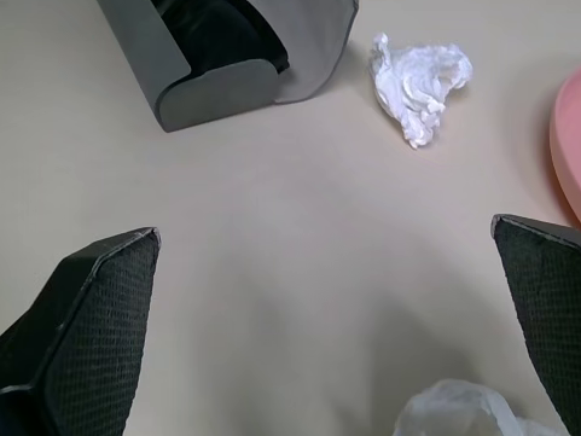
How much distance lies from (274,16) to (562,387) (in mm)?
247

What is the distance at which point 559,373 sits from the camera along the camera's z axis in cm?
8.0

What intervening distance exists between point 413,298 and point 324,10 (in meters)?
0.15

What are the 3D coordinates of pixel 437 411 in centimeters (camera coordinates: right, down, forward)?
(4.4, 5.7, 14.1)

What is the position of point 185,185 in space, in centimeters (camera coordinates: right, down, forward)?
(-4.4, -1.4, 19.9)

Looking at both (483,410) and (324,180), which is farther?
(324,180)

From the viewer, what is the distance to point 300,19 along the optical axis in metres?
0.26

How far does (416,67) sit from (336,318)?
13.5 centimetres

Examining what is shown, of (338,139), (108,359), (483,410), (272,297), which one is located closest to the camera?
(108,359)

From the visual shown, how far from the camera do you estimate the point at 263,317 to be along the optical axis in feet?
0.56

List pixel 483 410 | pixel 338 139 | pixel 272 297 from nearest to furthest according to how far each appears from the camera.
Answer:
pixel 483 410
pixel 272 297
pixel 338 139

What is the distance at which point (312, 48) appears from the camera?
0.26 metres

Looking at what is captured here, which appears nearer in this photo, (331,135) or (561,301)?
(561,301)

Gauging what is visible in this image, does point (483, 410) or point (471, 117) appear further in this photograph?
point (471, 117)

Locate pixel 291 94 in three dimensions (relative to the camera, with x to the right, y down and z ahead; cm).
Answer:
(0.1, -6.3, 24.3)

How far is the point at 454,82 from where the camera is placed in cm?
25.3

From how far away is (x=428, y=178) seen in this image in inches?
8.87

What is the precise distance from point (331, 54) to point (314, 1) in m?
0.03

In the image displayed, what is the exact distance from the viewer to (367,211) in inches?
8.16

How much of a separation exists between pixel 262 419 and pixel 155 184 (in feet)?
0.33

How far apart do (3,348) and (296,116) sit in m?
0.19

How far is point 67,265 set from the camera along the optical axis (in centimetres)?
7.5

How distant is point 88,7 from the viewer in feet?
0.85
